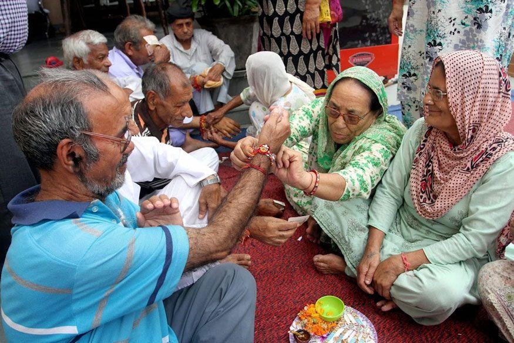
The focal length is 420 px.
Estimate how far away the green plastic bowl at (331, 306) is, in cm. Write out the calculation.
Endpoints: (315, 308), (344, 308)
True size ≈ 16.2 cm
Size in the image = 344 - 315 = 29 px
Distance from the camera = focal length × true size / size in the image = 420 × 16.2 / 29 = 234.6 cm
